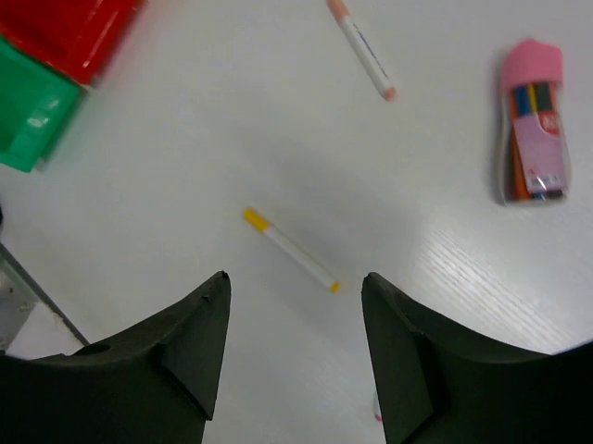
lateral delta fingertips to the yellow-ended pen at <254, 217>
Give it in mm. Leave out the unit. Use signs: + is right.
-45

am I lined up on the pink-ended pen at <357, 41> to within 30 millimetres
No

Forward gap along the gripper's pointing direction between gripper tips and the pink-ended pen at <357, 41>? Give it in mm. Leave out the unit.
279

